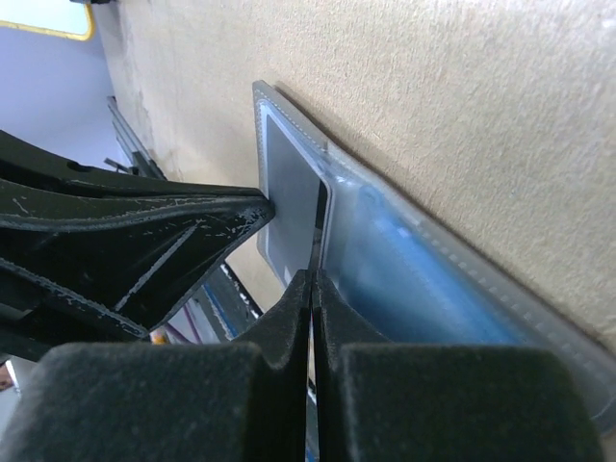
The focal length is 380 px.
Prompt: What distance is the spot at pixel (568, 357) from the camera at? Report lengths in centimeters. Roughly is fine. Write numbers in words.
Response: Eight centimetres

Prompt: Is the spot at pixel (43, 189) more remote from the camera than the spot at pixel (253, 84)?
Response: No

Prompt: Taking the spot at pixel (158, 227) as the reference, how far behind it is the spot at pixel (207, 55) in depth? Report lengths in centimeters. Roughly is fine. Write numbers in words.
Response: Six centimetres

